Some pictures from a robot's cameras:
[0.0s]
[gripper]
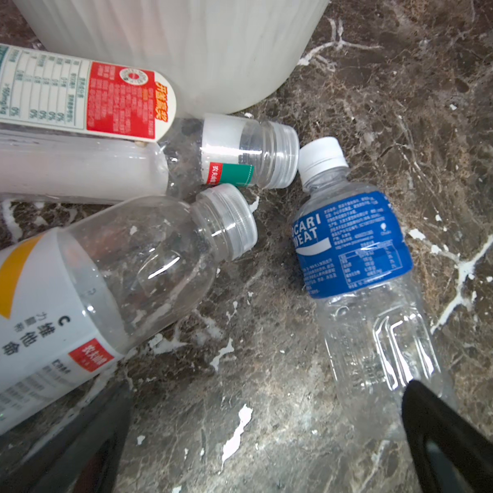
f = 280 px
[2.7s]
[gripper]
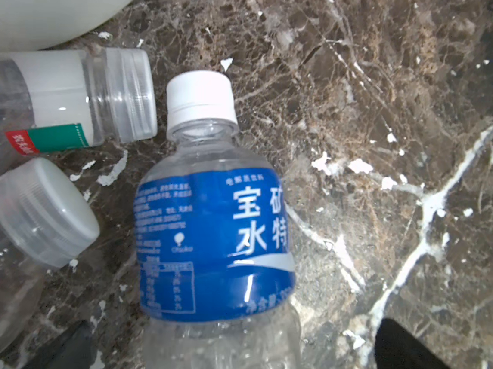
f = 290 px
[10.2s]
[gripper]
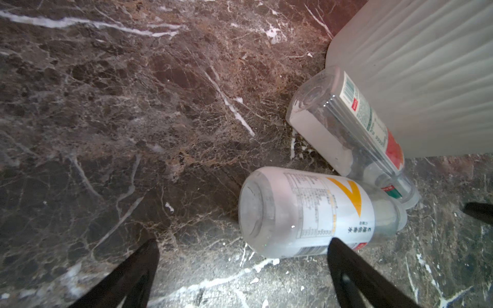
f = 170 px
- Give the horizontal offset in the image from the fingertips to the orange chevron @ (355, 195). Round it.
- right 10 cm
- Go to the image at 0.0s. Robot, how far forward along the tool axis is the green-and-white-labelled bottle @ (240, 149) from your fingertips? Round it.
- 11 cm
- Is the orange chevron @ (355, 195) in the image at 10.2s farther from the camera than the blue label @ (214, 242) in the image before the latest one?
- yes
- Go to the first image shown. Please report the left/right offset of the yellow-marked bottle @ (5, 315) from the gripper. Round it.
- left 9 cm
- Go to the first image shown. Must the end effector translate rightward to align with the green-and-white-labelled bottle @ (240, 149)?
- no
